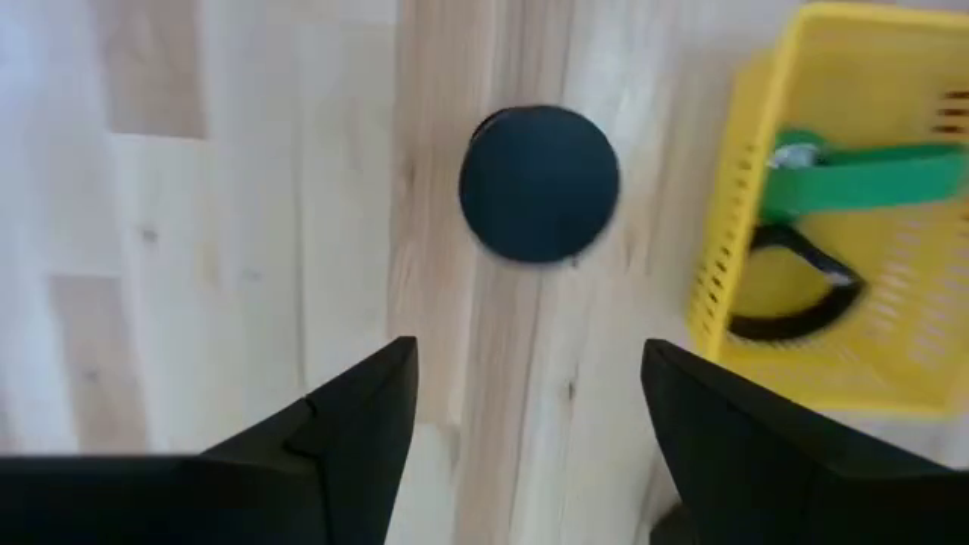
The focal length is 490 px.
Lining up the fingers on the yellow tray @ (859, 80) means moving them 153 millimetres to the right and 60 millimetres up.
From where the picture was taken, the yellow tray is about 214 millimetres away.
